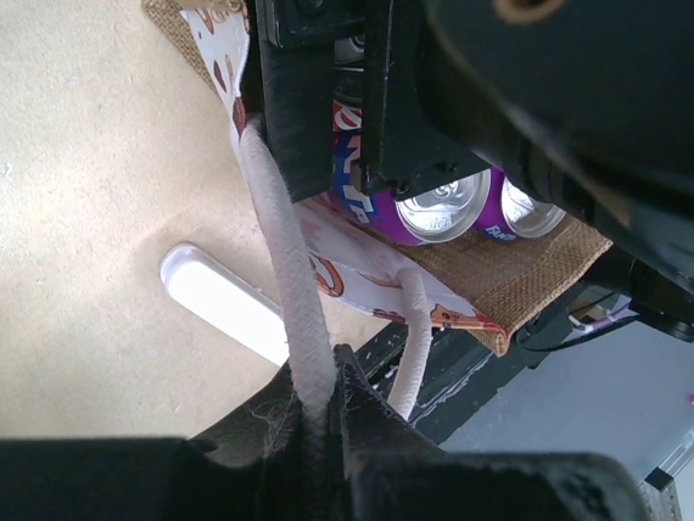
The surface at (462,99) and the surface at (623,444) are 69.9 centimeters apart.
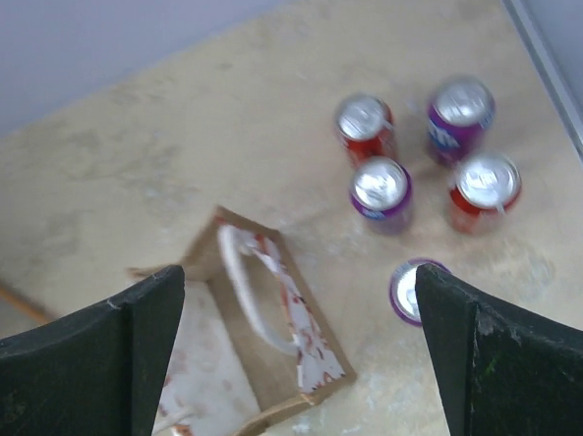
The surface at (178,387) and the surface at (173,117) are 42.9 centimeters apart.
